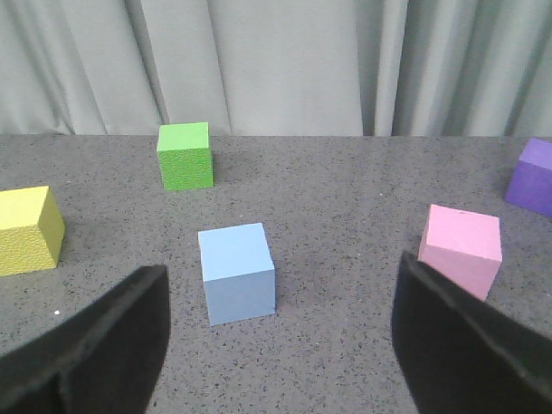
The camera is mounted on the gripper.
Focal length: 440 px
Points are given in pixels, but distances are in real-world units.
The Euclidean distance from point (265, 390) to point (71, 184) measures 372 mm.
Point (71, 184) is more remote from the camera than point (144, 264) by 107 mm.
The picture puts point (499, 92) at a depth of 614 mm.
Measured in 3D, the distance from point (388, 72) to point (144, 264) is 402 mm.
